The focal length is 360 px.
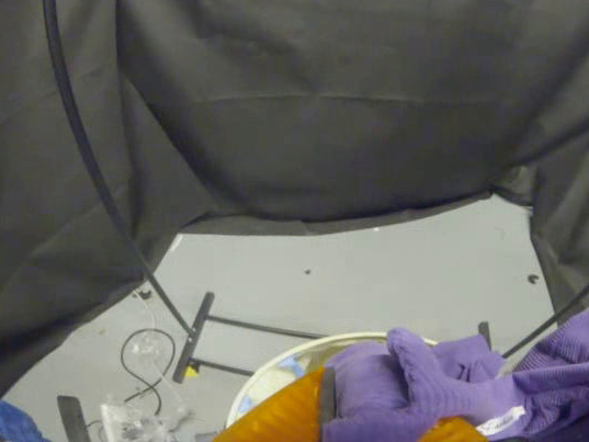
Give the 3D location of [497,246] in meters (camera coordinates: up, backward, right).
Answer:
(-0.126, -1.181, 0.771)

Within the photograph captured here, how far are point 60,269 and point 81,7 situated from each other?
86.6 centimetres

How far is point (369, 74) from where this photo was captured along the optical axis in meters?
0.94

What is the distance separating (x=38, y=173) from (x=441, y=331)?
127.7cm

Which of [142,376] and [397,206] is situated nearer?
[142,376]

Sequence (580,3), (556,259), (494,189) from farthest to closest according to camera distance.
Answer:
(494,189) → (556,259) → (580,3)

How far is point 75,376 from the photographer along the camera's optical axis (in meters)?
0.85

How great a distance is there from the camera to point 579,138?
3.146 feet

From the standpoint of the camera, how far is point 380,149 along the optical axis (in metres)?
1.12

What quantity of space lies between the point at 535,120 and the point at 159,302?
4.997ft

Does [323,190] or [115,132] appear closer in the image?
[115,132]

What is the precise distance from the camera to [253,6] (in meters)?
0.81

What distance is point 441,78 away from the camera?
3.022 ft

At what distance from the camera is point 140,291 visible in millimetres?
1117

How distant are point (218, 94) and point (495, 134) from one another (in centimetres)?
96.2

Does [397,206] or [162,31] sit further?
[397,206]

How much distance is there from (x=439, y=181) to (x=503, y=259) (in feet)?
1.39

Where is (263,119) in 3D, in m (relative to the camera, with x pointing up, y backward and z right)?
(0.365, -1.069, -0.104)

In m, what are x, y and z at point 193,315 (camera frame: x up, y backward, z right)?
(-0.346, -1.062, -0.329)

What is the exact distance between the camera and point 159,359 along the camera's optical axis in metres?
0.92

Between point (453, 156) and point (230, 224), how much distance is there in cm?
89.5

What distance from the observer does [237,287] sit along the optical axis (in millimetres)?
1139

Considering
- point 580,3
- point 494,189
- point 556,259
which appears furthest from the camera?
point 494,189
